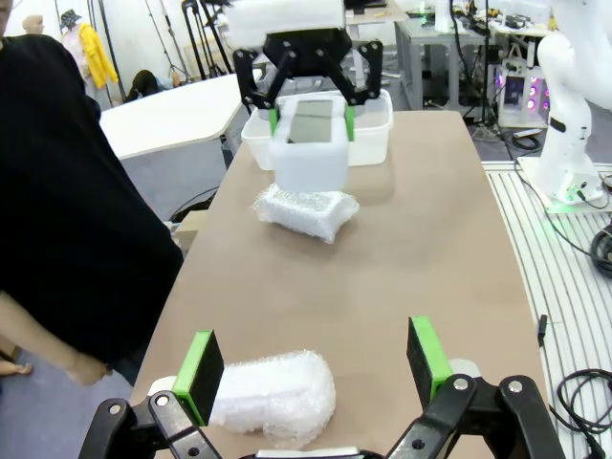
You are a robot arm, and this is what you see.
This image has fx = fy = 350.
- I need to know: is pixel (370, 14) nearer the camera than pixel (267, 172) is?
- Nope.
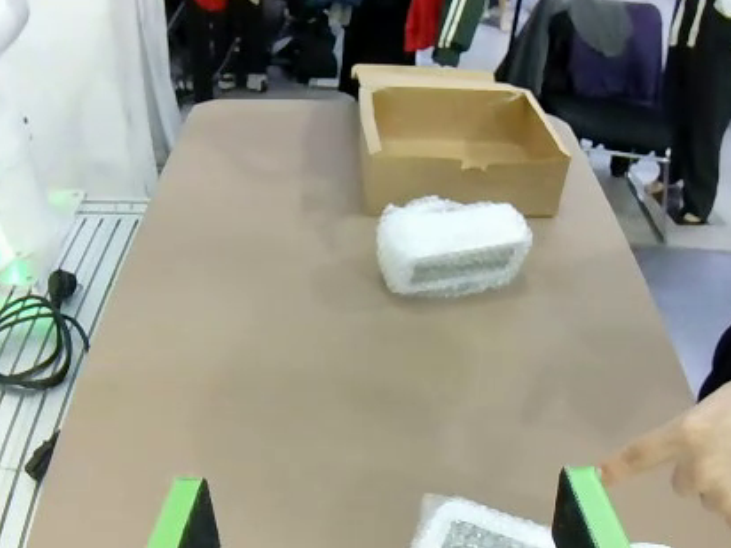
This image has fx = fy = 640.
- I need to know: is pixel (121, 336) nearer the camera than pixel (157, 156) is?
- Yep.
